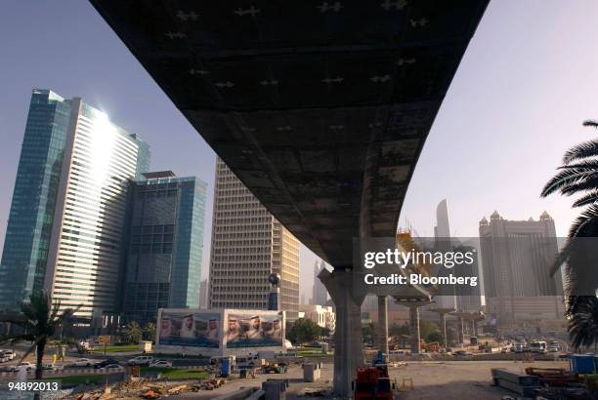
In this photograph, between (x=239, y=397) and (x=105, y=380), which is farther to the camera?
(x=105, y=380)

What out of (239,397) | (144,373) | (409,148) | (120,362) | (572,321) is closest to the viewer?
(409,148)

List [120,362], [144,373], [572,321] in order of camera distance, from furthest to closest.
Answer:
[120,362]
[144,373]
[572,321]

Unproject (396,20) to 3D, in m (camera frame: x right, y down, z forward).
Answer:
(1.70, -3.15, 7.22)

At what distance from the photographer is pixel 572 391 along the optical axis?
33.7 m

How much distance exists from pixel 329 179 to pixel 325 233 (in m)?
11.8

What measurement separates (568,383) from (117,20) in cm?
4539

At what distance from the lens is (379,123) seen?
11.8 metres

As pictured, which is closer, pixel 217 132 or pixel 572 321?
pixel 217 132

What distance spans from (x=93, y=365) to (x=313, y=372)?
1405 inches

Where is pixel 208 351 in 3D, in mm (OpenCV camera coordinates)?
(-16987, 28557, 77750)

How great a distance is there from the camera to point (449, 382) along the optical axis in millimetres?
45812

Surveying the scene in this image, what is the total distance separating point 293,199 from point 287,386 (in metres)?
29.1

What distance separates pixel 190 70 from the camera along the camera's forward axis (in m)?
8.87

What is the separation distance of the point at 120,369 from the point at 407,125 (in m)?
60.9

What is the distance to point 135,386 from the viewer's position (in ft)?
138

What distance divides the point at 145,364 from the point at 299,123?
63477 mm

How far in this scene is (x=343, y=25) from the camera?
24.1ft

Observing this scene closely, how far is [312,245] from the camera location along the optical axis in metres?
34.9

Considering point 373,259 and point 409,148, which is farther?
point 373,259

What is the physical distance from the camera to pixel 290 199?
68.2 feet

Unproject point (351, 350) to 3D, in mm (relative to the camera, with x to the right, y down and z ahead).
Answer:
(4802, 13867, 38000)

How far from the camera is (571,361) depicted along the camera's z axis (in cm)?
4631
